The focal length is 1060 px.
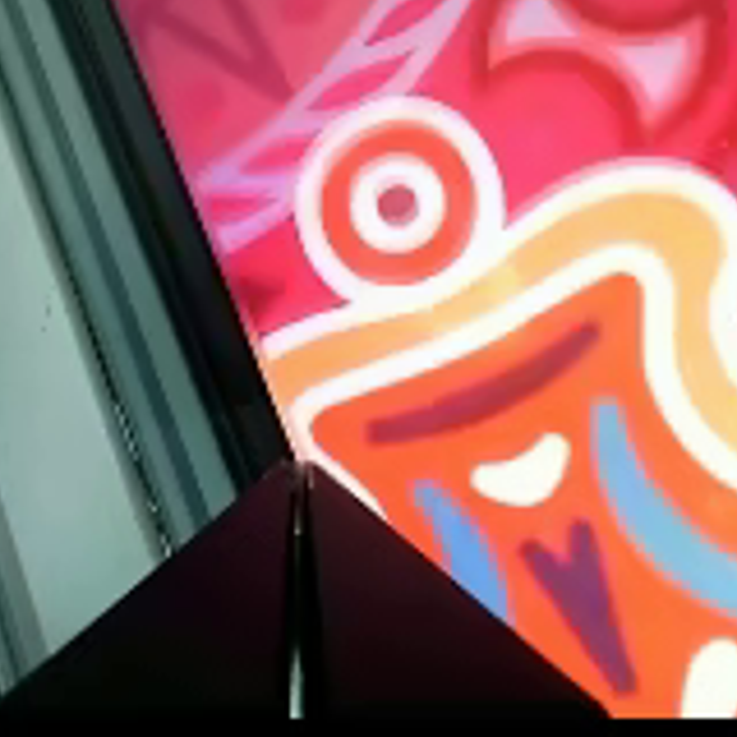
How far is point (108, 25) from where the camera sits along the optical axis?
520 mm

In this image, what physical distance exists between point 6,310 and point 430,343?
211mm

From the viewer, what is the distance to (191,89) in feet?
1.63

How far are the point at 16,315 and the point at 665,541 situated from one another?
309 millimetres

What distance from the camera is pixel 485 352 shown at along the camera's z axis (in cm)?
43.1

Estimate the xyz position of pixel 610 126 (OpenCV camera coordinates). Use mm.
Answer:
(96, -97, 433)

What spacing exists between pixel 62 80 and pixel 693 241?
12.26 inches

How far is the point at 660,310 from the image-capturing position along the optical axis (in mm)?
413

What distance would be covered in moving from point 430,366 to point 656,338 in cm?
8.8

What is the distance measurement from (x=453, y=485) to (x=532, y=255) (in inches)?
3.86

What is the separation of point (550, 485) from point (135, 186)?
9.39 inches

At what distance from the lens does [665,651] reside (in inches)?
15.35

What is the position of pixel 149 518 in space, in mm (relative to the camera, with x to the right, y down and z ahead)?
(-97, 66, 461)

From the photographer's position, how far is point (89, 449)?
1.560ft

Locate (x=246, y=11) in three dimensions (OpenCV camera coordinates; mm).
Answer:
(-58, -168, 497)

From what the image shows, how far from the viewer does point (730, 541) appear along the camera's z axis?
391 millimetres

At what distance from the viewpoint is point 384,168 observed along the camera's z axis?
0.46 m

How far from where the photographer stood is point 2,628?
1.533 ft
